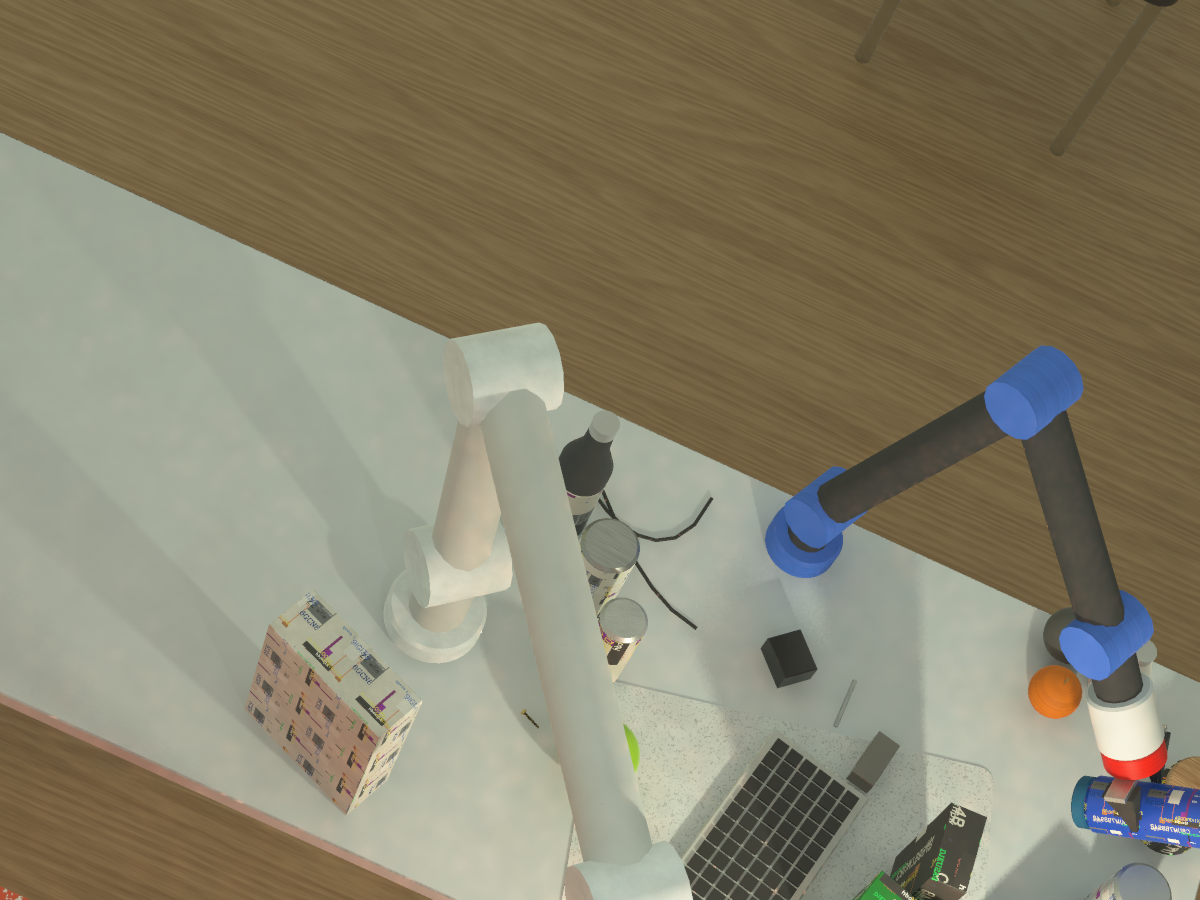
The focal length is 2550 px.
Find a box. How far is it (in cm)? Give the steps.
Location: (873, 762)
Edges: (857, 786), (888, 738)
Apparent size = sqrt((888 - 857)**2 + (786 - 738)**2) = 57 px
True size ~ 6.6 cm
Depth = focal length * true size / apparent size = 2550 * 6.6 / 57 = 295.3 cm
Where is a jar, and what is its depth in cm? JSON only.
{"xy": [1156, 814], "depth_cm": 267.9}
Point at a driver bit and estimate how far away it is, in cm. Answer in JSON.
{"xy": [844, 703], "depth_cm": 286.8}
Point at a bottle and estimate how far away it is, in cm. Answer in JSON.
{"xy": [588, 466], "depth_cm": 274.8}
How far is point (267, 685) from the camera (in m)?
2.614
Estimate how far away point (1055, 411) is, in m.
2.455
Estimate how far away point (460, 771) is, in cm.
273.0
